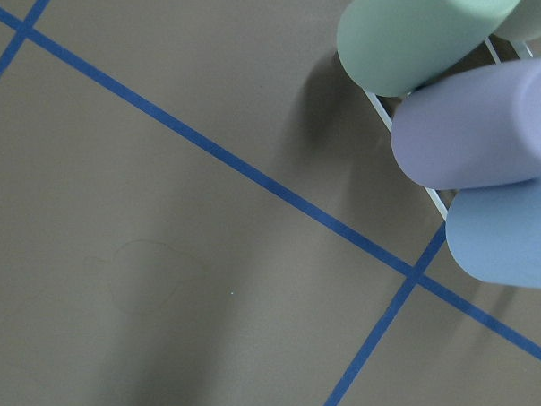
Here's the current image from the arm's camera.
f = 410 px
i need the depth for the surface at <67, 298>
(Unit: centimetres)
35.2 centimetres
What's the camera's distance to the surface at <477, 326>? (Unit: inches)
13.6 inches
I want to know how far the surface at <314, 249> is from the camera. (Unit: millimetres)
348 millimetres
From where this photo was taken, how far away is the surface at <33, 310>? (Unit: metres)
0.352 metres
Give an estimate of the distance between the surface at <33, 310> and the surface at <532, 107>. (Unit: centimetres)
39.0 centimetres
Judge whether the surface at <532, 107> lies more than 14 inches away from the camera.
No
